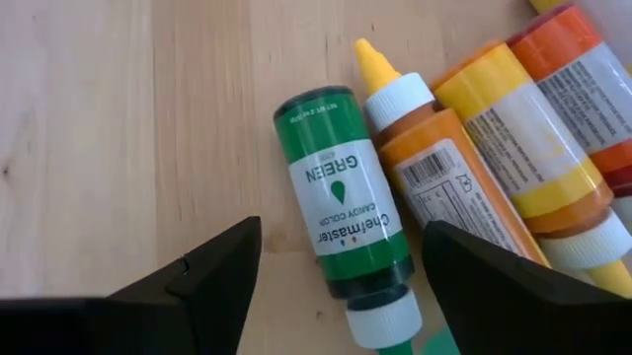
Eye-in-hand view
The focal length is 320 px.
Would pushing the orange bottle @ (454, 182) to the right, as seen from the camera, move it toward the green bottle @ (345, 232)? no
Does a tool sliding straight from the green bottle @ (345, 232) to the orange bottle @ (454, 182) move toward the image's right edge? yes
